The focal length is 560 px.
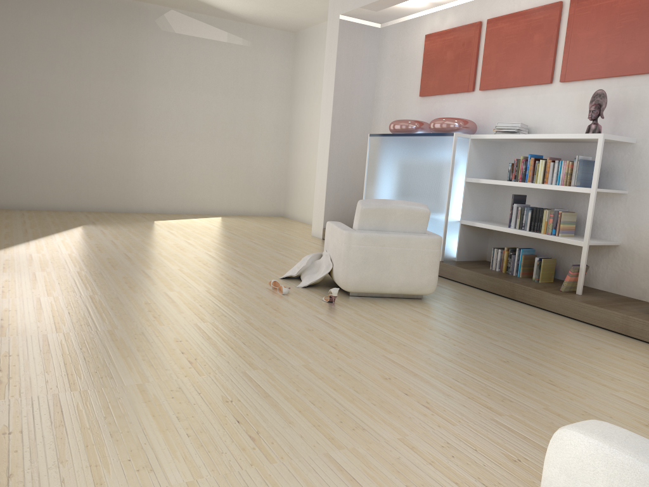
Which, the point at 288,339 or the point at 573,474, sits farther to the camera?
the point at 288,339

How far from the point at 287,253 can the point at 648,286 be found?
3.86 meters

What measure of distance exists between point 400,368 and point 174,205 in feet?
25.9

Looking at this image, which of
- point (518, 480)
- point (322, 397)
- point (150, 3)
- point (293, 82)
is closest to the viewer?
point (518, 480)

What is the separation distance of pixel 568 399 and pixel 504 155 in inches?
151

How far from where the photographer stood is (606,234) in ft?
17.0

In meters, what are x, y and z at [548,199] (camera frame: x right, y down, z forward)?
(2.29, -0.45, 5.75)

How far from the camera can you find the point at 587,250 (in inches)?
192

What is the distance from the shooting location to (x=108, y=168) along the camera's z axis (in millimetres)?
9677

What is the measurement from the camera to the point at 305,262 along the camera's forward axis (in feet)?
17.5

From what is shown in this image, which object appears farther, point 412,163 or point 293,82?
point 293,82

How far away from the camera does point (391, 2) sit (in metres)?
7.24

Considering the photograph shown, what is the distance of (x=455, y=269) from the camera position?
5933 mm

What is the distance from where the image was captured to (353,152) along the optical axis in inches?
334

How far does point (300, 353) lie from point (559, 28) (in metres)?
4.41

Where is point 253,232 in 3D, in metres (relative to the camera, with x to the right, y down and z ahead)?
(-1.09, -0.17, 8.62)

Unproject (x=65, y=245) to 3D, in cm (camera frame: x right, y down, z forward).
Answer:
(-289, 2, 628)

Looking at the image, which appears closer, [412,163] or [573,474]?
[573,474]

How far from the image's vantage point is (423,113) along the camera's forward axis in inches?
295

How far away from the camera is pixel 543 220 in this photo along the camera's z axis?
533 cm

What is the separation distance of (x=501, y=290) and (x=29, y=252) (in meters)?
4.70

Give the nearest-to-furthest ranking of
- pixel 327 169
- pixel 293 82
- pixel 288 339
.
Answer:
pixel 288 339
pixel 327 169
pixel 293 82

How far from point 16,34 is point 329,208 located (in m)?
5.57
